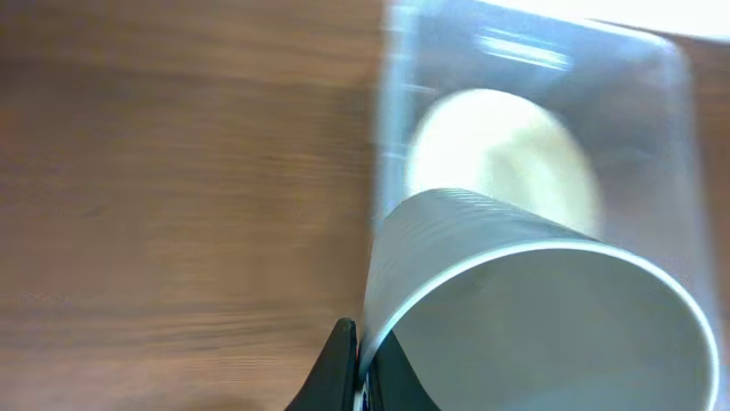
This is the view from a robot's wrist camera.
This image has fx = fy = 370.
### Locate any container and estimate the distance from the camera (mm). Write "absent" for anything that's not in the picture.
536,69, 369 mm

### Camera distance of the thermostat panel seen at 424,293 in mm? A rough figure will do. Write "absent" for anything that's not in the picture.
absent

